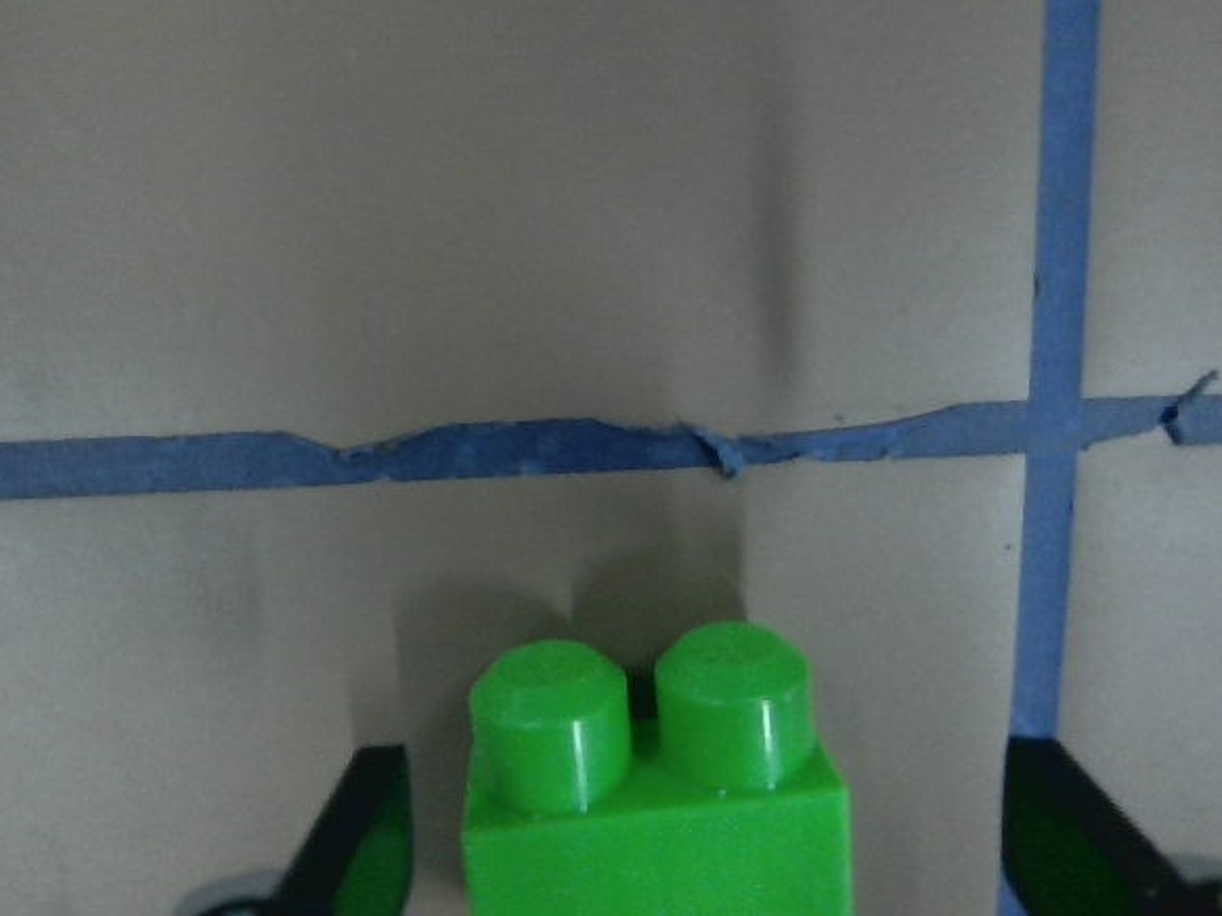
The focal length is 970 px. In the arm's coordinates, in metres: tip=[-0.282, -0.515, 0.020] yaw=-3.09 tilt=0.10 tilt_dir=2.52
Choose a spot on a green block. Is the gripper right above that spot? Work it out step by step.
Green block: at (715, 816)
Spot straight below the gripper: (703, 770)
Offset right in the picture ≈ 0.002 m
Offset up in the picture ≈ -0.005 m
Picture right, in the arm's axes = (cos(yaw), sin(yaw)) = (cos(-3.09), sin(-3.09)) = (-0.999, -0.052)
Picture up, in the arm's axes = (-sin(yaw), cos(yaw)) = (0.052, -0.999)
Move = offset right × picture right + offset up × picture up = 0.002 × (-0.999, -0.052) + (-0.005) × (0.052, -0.999) = (-0.002, 0.005) m
New position = tip + move = (-0.282, -0.515) + (-0.002, 0.005) = (-0.284, -0.510) m
Length of the move = √((-0.002)² + 0.005²) = 0.005 m
Lined up (within 0.02 m)? 0.005 < 0.02, so yes
